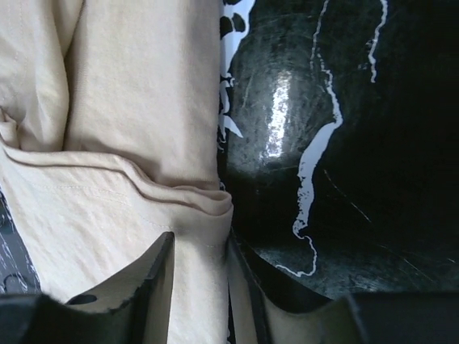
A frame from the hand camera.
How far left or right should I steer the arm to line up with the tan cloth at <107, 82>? 1.7 in left or so.
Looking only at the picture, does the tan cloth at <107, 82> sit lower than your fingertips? No.
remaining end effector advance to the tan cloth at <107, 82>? Still 2.3 in.
